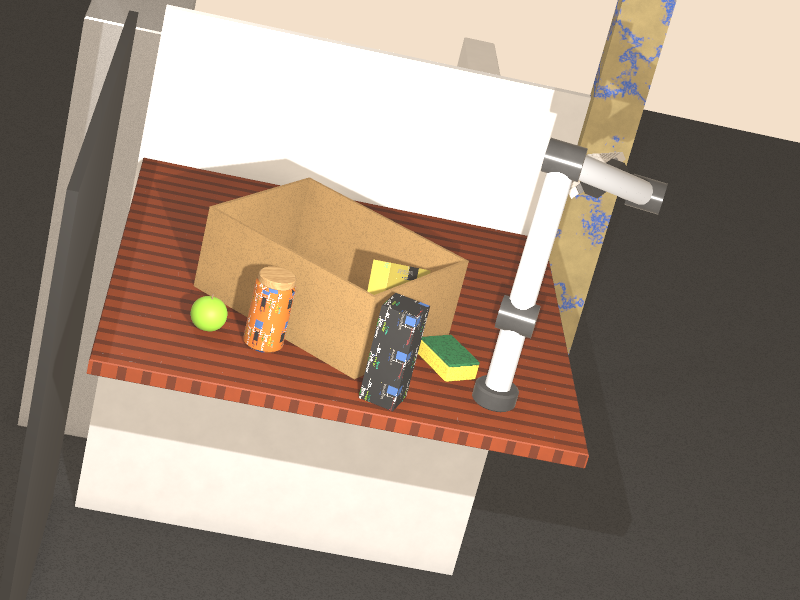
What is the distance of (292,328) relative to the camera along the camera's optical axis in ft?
11.644

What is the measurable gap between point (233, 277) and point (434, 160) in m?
0.738

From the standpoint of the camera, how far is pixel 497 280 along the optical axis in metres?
4.014

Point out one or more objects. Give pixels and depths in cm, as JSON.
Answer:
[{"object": "box", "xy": [394, 351], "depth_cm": 337.2}, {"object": "sponge", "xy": [448, 358], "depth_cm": 356.5}]

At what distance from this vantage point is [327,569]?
456.3cm

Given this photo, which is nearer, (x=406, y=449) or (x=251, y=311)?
(x=251, y=311)

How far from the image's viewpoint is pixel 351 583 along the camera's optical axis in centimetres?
453.5

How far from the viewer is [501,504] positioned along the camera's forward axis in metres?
5.008

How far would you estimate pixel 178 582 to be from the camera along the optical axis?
438.1 cm

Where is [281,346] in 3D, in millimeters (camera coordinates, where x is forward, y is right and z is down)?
(3514, -217, 85)

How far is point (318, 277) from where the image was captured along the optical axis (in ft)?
11.427

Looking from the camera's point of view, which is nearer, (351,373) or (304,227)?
(351,373)

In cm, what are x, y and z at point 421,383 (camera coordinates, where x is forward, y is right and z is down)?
(353.4, 4.0, 15.4)

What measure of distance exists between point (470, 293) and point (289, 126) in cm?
56.5

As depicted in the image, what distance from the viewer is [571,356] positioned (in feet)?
19.273

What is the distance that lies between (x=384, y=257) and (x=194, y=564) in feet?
3.553

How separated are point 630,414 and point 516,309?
2265 mm

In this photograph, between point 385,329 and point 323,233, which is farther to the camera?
point 323,233
